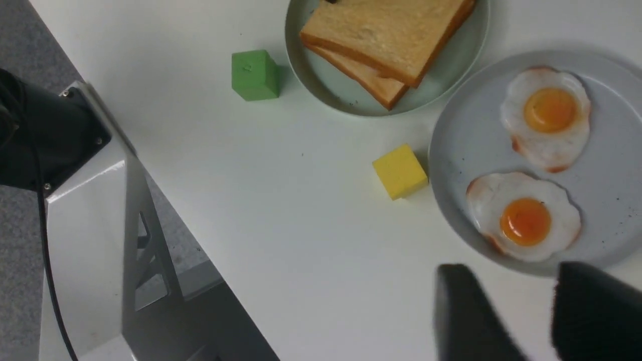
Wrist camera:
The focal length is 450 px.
### Suppose the image is rotated 180 degrees. Which of the yellow cube located at <397, 167> or the green block located at <255, 69> would end up nearer the bottom edge?
A) the yellow cube
B) the green block
B

### In a left-right flipped copy of this picture, which side would the yellow cube located at <397, 167> be on relative to the green block located at <255, 69>, left or right?
A) right
B) left
B

### If someone pokes the left side of the green block located at <255, 69> from the camera's perspective, does it slide farther or closer with respect to the yellow cube located at <397, 167>?
A) closer
B) farther
A

